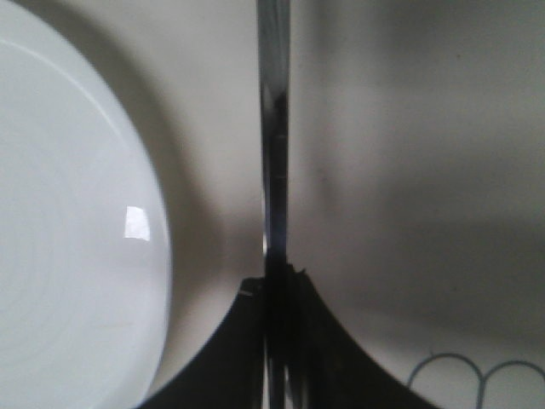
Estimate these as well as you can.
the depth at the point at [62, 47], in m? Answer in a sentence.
The distance from the camera to the point at [62, 47] is 0.130 m.
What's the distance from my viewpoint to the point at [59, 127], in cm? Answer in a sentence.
In camera coordinates, the point at [59, 127] has a depth of 15.1 cm.
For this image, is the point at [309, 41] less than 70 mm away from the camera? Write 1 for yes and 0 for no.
0
